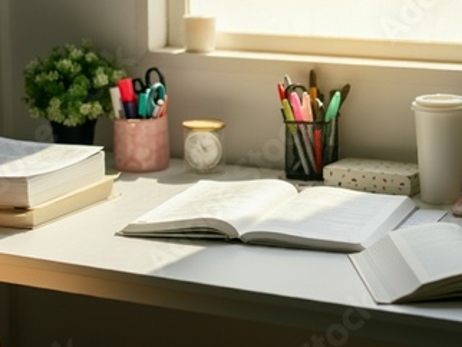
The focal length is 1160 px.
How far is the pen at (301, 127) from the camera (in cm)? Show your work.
Opposite edges: (292, 91), (315, 172)
Physical size across the line of sight ≈ 16.4 cm
Apparent size = √((315 − 292)² + (172 − 91)²) = 84 px
Distance = focal length × physical size ÷ apparent size = 1160 × 16.4 ÷ 84 = 226.5 cm
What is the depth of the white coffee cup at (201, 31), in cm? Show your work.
Opposite edges: (199, 15), (200, 53)
Physical size across the line of sight ≈ 7.8 cm
Apparent size = √((200 − 199)² + (53 − 15)²) = 38 px
Distance = focal length × physical size ÷ apparent size = 1160 × 7.8 ÷ 38 = 238.1 cm
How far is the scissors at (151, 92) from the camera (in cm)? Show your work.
Opposite edges: (148, 68), (155, 117)
Physical size across the line of sight ≈ 10.1 cm
Apparent size = √((155 − 148)² + (117 − 68)²) = 49 px
Distance = focal length × physical size ÷ apparent size = 1160 × 10.1 ÷ 49 = 239.1 cm
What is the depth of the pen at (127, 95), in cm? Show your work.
Opposite edges: (124, 78), (133, 118)
Physical size across the line of sight ≈ 8.5 cm
Apparent size = √((133 − 124)² + (118 − 78)²) = 41 px
Distance = focal length × physical size ÷ apparent size = 1160 × 8.5 ÷ 41 = 240.5 cm
